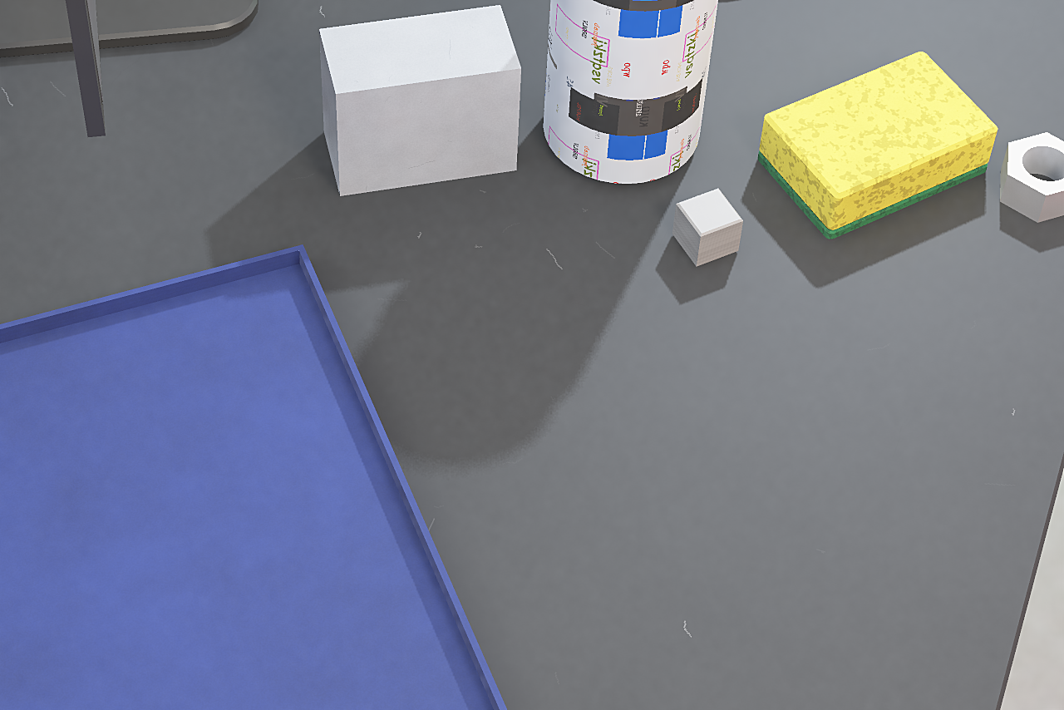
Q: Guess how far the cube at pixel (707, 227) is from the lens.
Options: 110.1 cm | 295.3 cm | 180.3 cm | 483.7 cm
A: 110.1 cm
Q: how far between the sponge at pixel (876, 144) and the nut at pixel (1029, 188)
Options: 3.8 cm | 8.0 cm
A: 8.0 cm
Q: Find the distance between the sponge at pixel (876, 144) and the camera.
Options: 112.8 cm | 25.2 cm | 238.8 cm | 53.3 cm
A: 112.8 cm
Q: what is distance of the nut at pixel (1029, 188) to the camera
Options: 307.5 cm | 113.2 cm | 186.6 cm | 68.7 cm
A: 113.2 cm
